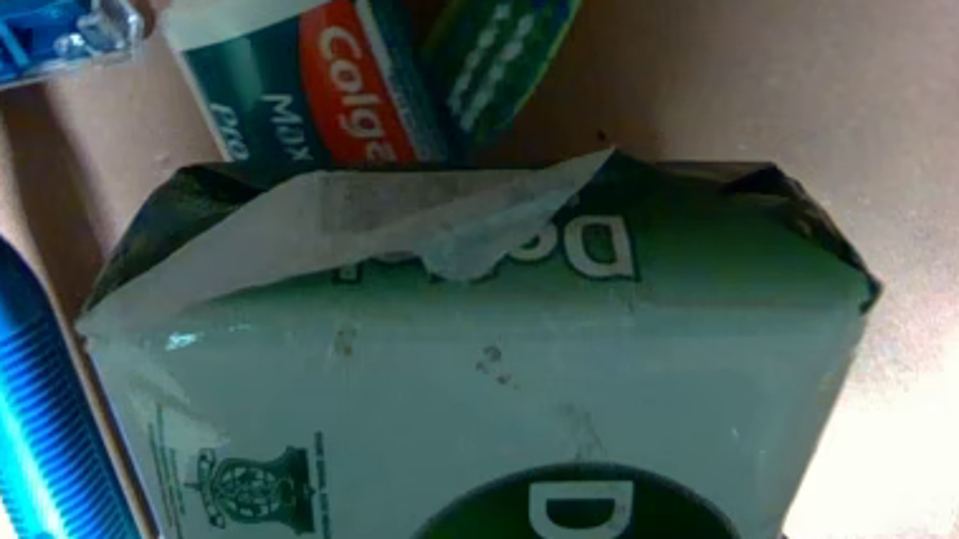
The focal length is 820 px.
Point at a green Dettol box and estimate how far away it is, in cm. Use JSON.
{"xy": [474, 378], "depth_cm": 5.6}
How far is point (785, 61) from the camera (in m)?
0.10
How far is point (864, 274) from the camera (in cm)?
5.7
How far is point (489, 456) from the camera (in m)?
0.06
